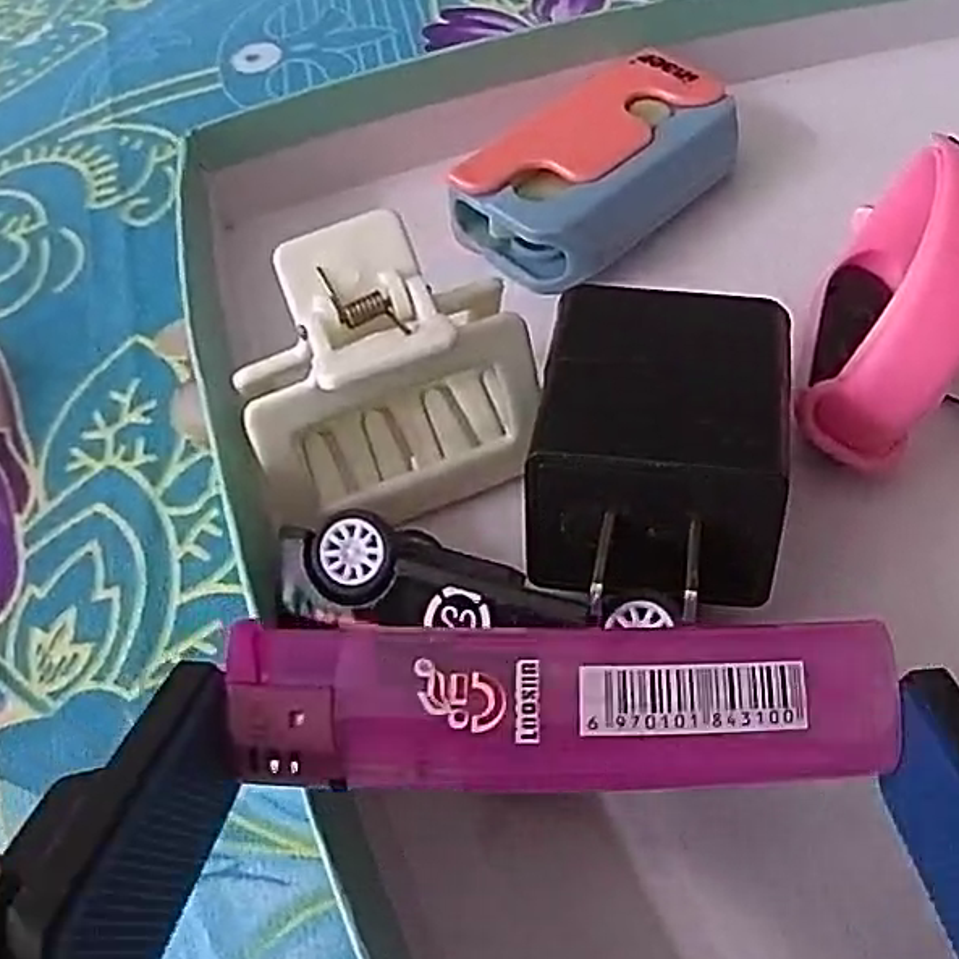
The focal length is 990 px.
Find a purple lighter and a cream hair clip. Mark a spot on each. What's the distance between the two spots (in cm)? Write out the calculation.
Purple lighter: at (563, 704), depth ≈ 10.8 cm
Cream hair clip: at (380, 380), depth ≈ 15.6 cm
Difference in the image plane ≈ 4.7 cm
Depth difference = 15.6 - 10.8 = 4.8 cm
Distance = sqrt(difference in the image plane^2 + depth difference^2) = sqrt(4.7^2 + 4.8^2) = 6.7 cm
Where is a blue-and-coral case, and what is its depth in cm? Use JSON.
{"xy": [599, 188], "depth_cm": 20.9}
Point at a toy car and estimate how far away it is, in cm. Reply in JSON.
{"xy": [445, 578], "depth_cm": 14.0}
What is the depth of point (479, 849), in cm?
14.5
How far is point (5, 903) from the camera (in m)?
0.067
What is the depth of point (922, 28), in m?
0.271
